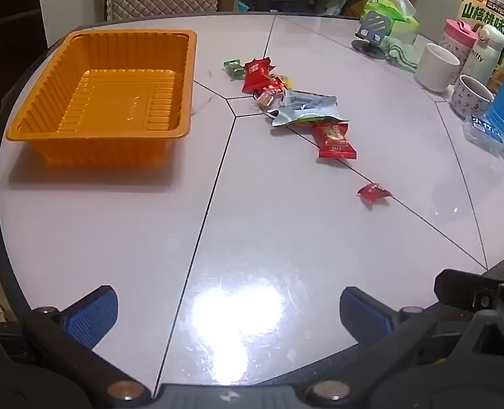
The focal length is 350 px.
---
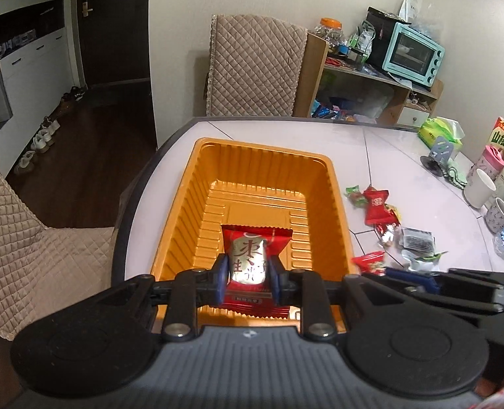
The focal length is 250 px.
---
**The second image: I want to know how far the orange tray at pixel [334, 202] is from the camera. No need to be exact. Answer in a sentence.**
The distance from the camera to the orange tray at pixel [334, 202] is 0.32m.

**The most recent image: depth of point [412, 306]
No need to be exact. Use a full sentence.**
The distance from the camera to point [412, 306] comes out to 0.06m.

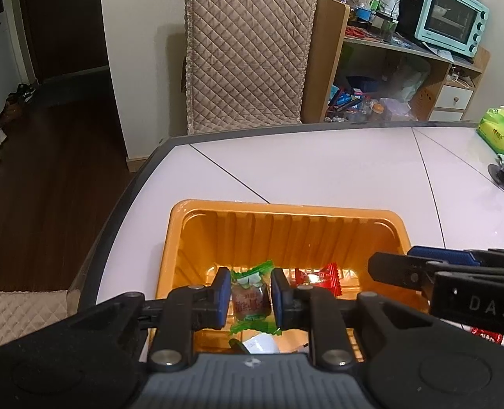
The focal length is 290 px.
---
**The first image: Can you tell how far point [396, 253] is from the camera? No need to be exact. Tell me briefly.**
The depth at point [396, 253] is 0.39m.

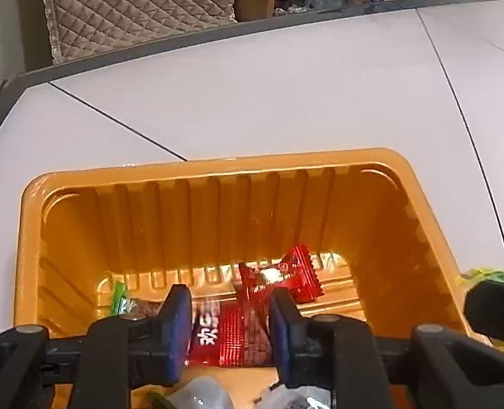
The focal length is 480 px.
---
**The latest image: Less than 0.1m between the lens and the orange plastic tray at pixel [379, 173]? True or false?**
false

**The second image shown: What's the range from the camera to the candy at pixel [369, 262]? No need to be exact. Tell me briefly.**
The candy at pixel [369, 262] sits 0.18m from the camera.

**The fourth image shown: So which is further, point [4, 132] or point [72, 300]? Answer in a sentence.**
From the camera's viewpoint, the farther of point [4, 132] and point [72, 300] is point [4, 132].

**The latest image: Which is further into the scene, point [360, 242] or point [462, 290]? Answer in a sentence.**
Between point [360, 242] and point [462, 290], the more distant from the lens is point [360, 242].

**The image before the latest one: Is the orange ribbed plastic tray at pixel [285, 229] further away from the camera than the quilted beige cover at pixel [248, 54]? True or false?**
false

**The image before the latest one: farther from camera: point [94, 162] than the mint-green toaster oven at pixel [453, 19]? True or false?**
true

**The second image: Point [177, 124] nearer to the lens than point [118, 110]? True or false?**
true

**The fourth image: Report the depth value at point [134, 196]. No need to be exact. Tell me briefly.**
The camera is separated from point [134, 196] by 0.24m.

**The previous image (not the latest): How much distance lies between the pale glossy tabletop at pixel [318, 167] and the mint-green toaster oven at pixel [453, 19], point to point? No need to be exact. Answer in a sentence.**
The estimated distance from the mint-green toaster oven at pixel [453, 19] to the pale glossy tabletop at pixel [318, 167] is 1.19m.

